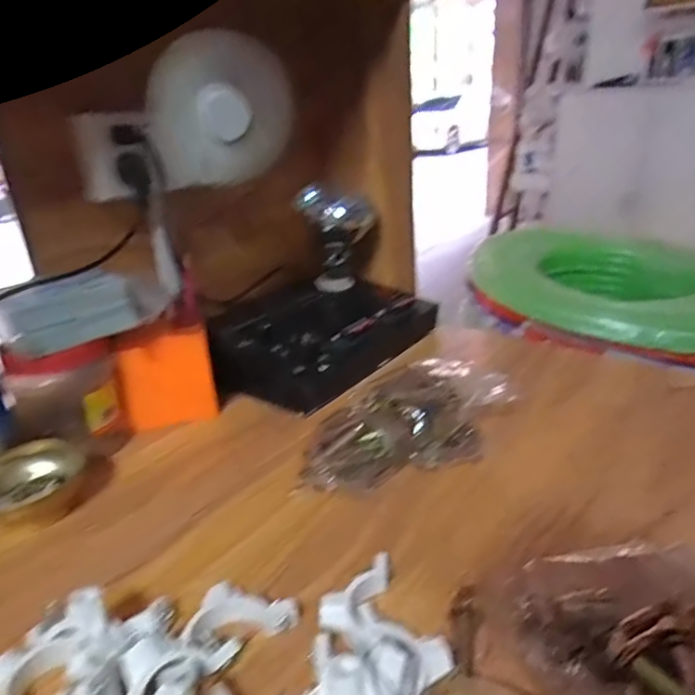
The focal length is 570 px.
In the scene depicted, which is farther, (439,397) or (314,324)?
(314,324)

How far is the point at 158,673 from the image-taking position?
330mm

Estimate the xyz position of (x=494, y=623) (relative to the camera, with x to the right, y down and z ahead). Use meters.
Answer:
(0.092, 0.172, 0.353)

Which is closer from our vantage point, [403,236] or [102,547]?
[102,547]

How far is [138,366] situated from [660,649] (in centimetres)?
51.5

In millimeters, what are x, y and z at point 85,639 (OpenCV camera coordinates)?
(-160, 178, 345)

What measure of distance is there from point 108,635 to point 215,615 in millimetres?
65

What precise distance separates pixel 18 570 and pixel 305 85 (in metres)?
0.681

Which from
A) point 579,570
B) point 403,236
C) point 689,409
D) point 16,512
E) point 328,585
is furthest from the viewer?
point 403,236

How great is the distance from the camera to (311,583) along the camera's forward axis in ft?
1.408

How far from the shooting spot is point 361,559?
442 mm

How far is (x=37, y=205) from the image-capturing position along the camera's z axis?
0.569 meters

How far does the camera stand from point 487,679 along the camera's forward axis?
338 mm

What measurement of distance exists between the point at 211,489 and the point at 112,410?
0.153 meters

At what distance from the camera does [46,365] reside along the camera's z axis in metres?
0.561

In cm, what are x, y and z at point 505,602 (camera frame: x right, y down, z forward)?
(9.9, 16.0, 35.4)

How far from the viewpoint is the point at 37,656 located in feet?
1.157

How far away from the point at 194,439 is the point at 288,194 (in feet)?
1.462

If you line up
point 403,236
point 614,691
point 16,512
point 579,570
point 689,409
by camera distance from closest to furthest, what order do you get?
point 614,691 → point 579,570 → point 16,512 → point 689,409 → point 403,236

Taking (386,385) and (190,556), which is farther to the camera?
(386,385)

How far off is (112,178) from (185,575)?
0.399 metres

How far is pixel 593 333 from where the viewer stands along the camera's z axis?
0.813 metres

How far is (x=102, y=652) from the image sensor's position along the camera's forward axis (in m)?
0.344
